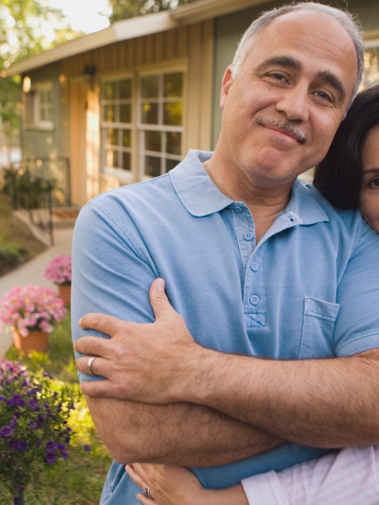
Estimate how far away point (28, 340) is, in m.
4.637
